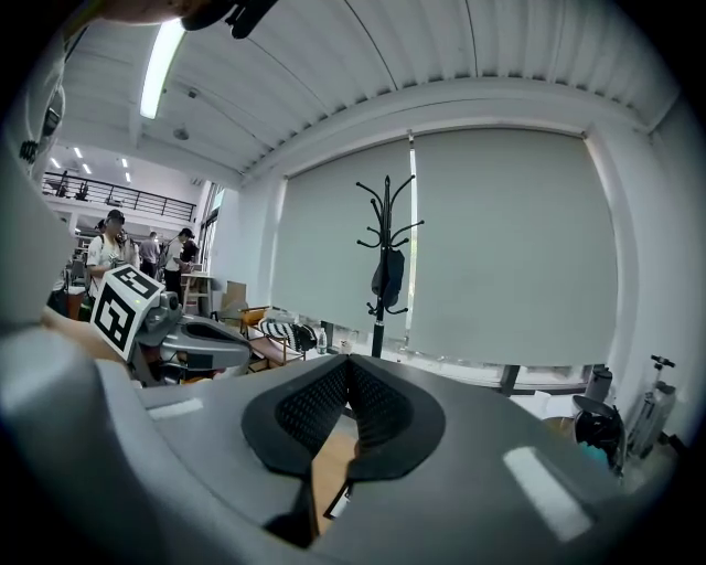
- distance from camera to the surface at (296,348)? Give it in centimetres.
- 126.3 cm.
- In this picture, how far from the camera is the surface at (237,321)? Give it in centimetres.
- 201.6 cm.
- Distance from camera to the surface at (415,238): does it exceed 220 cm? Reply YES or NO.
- NO.
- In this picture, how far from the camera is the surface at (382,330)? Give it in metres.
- 0.780 m.
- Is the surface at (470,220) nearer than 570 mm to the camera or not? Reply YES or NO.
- NO.
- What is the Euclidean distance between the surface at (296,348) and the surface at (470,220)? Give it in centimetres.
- 165.4 cm.
